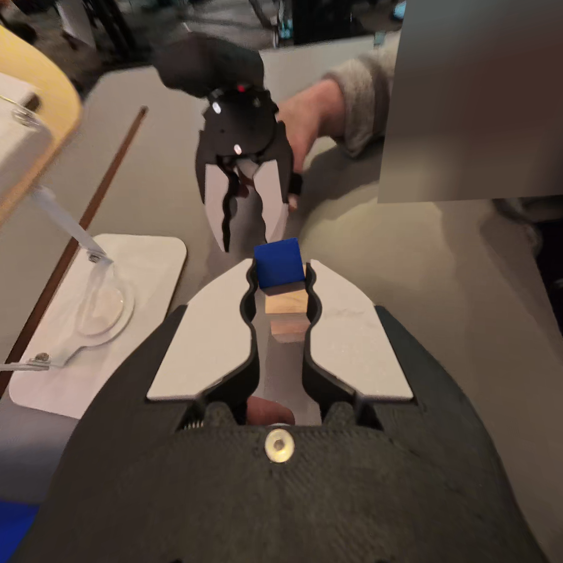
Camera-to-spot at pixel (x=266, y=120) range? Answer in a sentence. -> The z-distance from the camera to the spot at pixel (x=266, y=120) is 21.7 cm.
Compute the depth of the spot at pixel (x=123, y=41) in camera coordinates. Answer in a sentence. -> Measured from the camera, the spot at pixel (x=123, y=41) is 226.8 cm away.
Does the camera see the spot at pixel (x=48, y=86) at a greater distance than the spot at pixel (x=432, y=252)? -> Nope
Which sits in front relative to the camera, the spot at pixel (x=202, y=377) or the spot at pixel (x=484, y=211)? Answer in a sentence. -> Of the spot at pixel (x=484, y=211) and the spot at pixel (x=202, y=377), the one nearer the lens is the spot at pixel (x=202, y=377).
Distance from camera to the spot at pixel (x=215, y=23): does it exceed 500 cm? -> Nope
